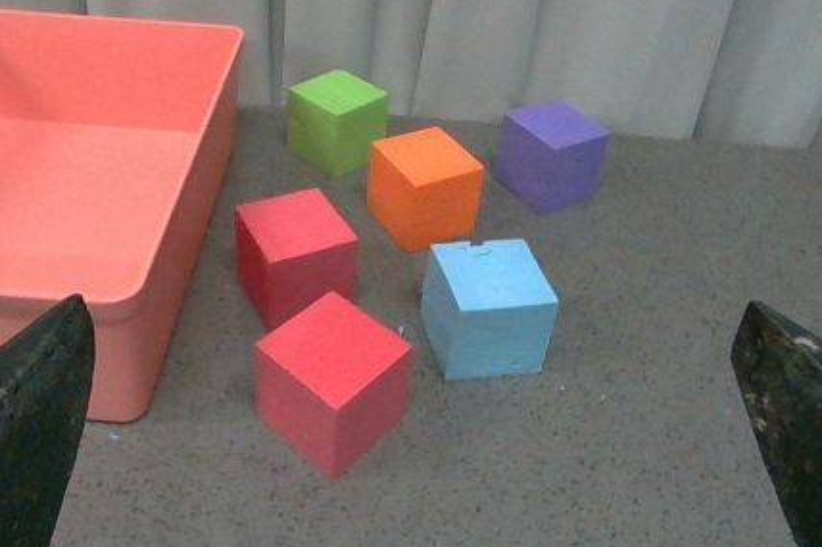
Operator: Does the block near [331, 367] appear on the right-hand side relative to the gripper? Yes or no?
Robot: no
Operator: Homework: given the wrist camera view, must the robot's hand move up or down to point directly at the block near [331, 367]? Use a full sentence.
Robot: To line up on the block near [331, 367], the camera view shows the gripper should go down.
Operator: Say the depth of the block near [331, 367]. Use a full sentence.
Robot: The image puts the block near [331, 367] at a depth of 38.8 centimeters.
